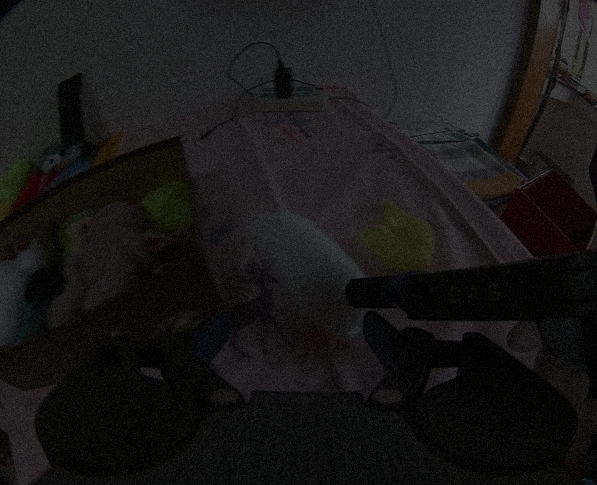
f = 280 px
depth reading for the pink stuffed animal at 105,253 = 0.20 m
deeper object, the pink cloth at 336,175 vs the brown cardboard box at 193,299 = The pink cloth
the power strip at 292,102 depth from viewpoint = 0.56 m
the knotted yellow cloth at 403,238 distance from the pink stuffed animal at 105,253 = 0.30 m
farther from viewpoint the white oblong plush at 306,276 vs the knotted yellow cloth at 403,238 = The knotted yellow cloth
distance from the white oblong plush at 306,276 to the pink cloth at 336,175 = 0.23 m
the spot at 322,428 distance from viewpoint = 0.05 m
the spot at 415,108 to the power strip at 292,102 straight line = 0.54 m
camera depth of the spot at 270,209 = 0.36 m
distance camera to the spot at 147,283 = 0.16 m
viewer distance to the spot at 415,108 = 0.85 m
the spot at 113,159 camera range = 0.27 m
